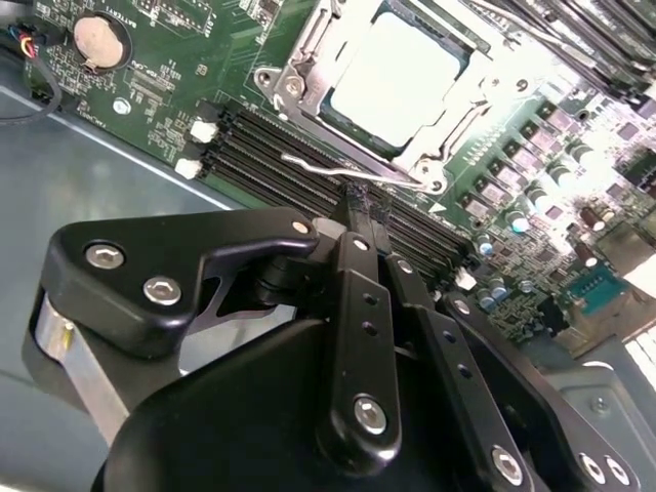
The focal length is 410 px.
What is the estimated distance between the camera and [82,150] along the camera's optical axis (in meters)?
0.18

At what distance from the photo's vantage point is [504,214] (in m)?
0.20

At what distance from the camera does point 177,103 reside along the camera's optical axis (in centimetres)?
18.5

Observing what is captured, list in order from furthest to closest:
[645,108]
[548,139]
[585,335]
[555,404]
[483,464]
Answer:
[585,335]
[548,139]
[645,108]
[555,404]
[483,464]

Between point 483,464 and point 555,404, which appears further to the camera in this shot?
point 555,404

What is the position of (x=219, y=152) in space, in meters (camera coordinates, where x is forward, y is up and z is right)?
(0.190, 0.043, -0.050)

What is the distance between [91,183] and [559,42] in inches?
8.17

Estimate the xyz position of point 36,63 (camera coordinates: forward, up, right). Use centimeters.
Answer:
(16.2, 7.3, -11.6)

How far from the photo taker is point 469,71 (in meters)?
0.16

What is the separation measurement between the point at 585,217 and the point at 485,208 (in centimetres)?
5.1

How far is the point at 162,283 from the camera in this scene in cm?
7.4

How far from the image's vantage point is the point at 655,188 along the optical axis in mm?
182

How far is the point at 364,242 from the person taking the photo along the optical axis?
12.3cm

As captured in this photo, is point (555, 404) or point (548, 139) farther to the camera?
point (548, 139)

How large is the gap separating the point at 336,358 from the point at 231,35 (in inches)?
5.88

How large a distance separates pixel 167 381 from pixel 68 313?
0.070 ft

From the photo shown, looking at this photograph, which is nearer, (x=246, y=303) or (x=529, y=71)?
(x=246, y=303)

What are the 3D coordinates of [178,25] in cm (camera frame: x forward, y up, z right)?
(16.7, 9.1, -6.1)

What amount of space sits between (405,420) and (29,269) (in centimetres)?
28.7

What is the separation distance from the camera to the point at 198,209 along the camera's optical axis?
196 mm

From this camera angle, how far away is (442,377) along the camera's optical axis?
7.9 centimetres

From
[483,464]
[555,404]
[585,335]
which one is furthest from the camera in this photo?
[585,335]

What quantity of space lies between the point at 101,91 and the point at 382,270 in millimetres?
156
